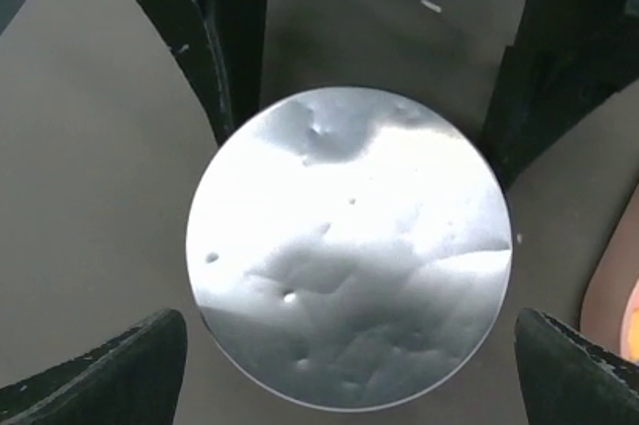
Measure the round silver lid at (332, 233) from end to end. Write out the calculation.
Physical size: about 8.1 cm
Edges: (233, 134), (462, 363)
Apparent size = sqrt((462 - 233)^2 + (363 - 134)^2) = 324 px
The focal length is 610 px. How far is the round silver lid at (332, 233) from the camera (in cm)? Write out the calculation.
Depth = focal length * physical size / apparent size = 610 * 8.1 / 324 = 15.2 cm
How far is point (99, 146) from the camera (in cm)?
21.7
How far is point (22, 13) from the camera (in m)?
0.215
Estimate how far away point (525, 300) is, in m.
0.222
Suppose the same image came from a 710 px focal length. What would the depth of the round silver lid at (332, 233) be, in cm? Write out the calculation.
Depth = focal length * physical size / apparent size = 710 * 8.1 / 324 = 17.8 cm
